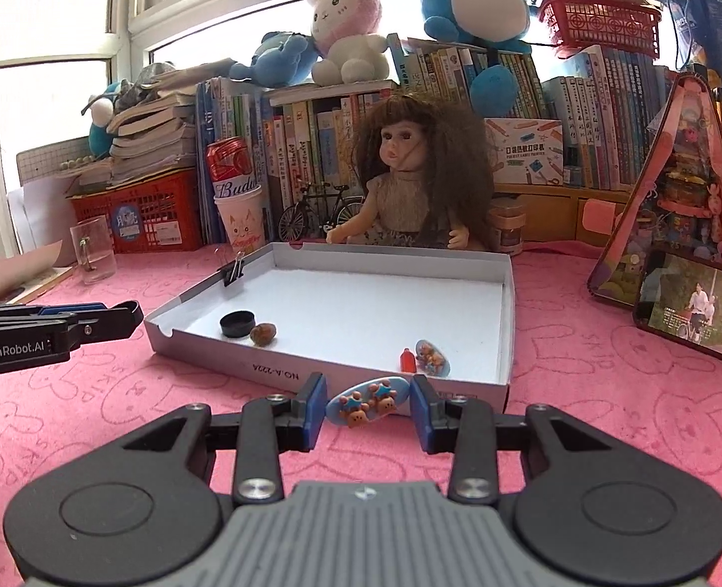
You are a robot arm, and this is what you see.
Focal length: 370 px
From the viewpoint of this photo, the brown stone seen at (264, 333) is 31 cm away.
The range from the camera to the blue oval bear clip seen at (433, 359) is 26 cm.
The depth of the box seen at (510, 323) is 27 cm.
Seen from the camera, the spot at pixel (258, 223) lies at a depth of 57 cm.
Seen from the camera, the spot at pixel (339, 310) lies at a depth of 37 cm.
The spot at pixel (574, 366) is at a depth of 25 cm.
